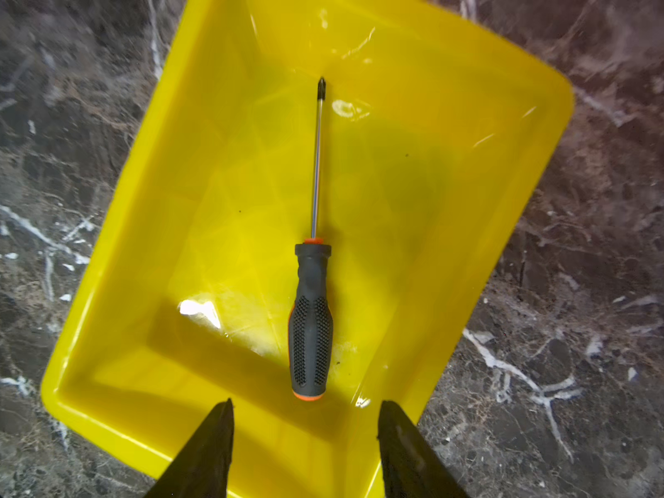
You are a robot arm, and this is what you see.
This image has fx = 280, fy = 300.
[request] Along the approach direction, how far must the gripper still advance to reach the yellow bin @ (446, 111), in cm? Answer in a sentence.
[reply] In the pointing direction, the distance still to close between the jaws and the yellow bin is 11.5cm.
[request] The screwdriver, left or right of the fingertips, and how much, in cm? Answer in a sentence.
[reply] Lining my fingers up with the screwdriver takes a sideways move of 0.7cm to the right.
[request] How do I reposition the tool tip sideways and up or down so it's aimed at the yellow bin, in cm? Answer in a sentence.
[reply] In the plane normal to the approach direction, the tool must move to align with the yellow bin by 8.4cm to the right and 8.5cm up.
[request] Would the gripper still be short of the screwdriver after advancing 5cm in the direction it points? True or false?
[reply] True
